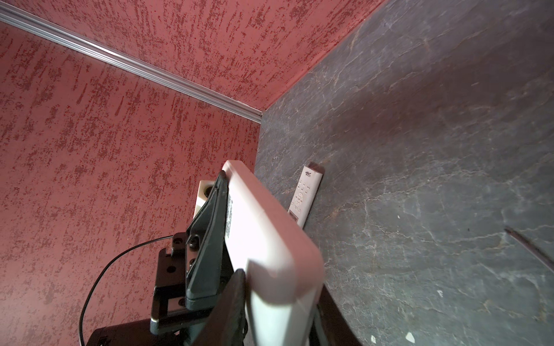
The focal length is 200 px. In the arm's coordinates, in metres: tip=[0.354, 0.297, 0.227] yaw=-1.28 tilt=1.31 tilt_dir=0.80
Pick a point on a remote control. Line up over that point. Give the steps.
Remote control: pixel (305, 193)
Where the gripper would land: (466, 282)
Offset right in the picture ≈ -0.197 m
Offset up in the picture ≈ 0.157 m
Picture right, in the arm's axes = (cos(yaw), sin(yaw)) = (cos(-1.28), sin(-1.28)) = (0.287, -0.958)
Picture up, in the arm's axes = (-sin(yaw), cos(yaw)) = (0.958, 0.287)
Move = offset right × picture right + offset up × picture up = -0.197 × (0.287, -0.958) + 0.157 × (0.958, 0.287) = (0.094, 0.234) m
Goal = tip + move = (0.354, 0.297) + (0.094, 0.234) = (0.448, 0.531) m
Distance to move = √(0.094² + 0.234²) = 0.252 m
Lined up already (within 0.02 m)? 0.252 ≥ 0.02, so no
